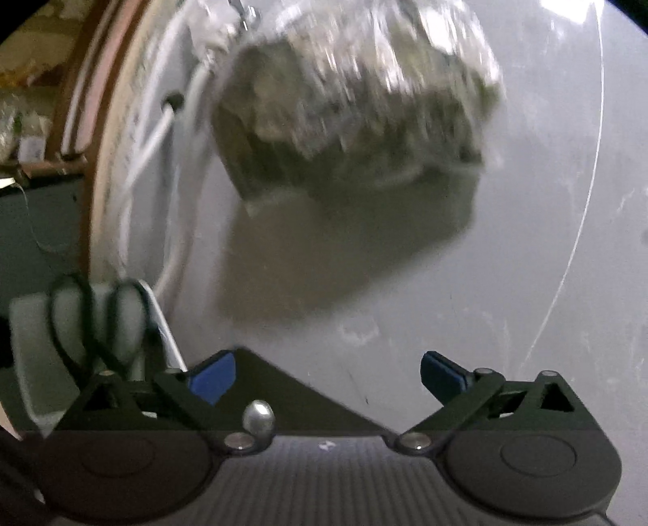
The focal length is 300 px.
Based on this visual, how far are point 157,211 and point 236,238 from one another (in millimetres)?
196

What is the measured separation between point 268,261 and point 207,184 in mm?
182

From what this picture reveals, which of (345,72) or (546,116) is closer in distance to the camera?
(345,72)

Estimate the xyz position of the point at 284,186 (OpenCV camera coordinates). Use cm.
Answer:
(-3.8, -8.3, 25.5)

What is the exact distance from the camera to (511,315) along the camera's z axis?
0.28m

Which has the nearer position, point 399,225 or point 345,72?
point 345,72

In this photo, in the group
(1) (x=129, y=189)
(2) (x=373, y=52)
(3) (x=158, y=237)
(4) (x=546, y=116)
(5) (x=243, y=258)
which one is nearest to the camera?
(2) (x=373, y=52)

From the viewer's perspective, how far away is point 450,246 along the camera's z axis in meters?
0.30

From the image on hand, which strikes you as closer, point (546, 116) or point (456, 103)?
point (456, 103)

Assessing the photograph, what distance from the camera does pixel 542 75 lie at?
210mm

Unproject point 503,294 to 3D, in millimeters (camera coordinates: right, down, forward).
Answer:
(187, 15, 283)

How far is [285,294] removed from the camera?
16.29 inches

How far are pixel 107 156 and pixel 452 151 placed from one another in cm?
51.5

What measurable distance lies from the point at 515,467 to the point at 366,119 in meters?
0.21

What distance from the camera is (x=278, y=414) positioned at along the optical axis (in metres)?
0.35

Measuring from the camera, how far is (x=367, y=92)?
180mm

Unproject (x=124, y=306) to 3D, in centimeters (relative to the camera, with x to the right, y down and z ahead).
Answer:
(-14.3, 1.8, 17.7)

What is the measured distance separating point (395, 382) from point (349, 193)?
0.784 feet

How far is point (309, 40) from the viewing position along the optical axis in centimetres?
17.1

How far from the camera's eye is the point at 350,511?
1.32 inches

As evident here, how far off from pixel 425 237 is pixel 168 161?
45.6 cm

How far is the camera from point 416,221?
316mm

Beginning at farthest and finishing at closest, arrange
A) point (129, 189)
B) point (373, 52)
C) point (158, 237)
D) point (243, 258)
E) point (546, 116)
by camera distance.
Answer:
point (158, 237), point (243, 258), point (129, 189), point (546, 116), point (373, 52)
